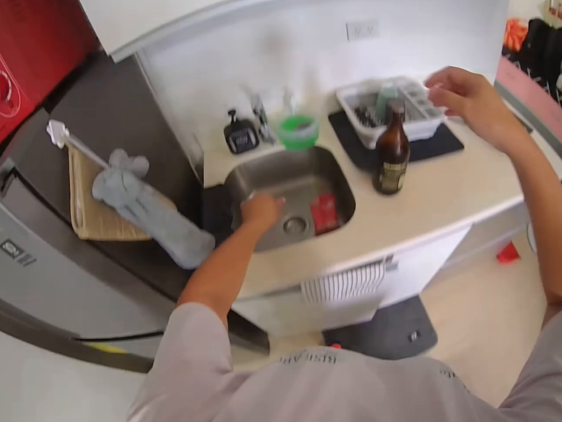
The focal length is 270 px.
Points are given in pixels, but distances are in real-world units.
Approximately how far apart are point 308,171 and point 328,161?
0.255 feet

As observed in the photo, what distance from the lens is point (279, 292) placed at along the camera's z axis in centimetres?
74.2

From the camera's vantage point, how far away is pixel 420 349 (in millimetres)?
1149

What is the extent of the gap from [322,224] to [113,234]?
672mm

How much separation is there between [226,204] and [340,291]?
46.2cm

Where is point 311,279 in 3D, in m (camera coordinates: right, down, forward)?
(0.078, 0.176, 0.681)

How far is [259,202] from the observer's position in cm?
58.0

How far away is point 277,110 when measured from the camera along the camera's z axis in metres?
0.888

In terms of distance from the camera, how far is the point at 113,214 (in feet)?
1.273

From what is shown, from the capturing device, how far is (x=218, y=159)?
94.5 cm

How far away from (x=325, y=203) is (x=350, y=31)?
1.989 feet

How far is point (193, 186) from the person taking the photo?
2.819ft

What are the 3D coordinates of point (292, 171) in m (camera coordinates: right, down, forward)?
(0.041, -0.138, 0.948)

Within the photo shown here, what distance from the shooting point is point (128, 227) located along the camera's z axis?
0.425 m

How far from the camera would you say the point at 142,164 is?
0.408m

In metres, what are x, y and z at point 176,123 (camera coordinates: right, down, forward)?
(-0.380, -0.318, 0.895)
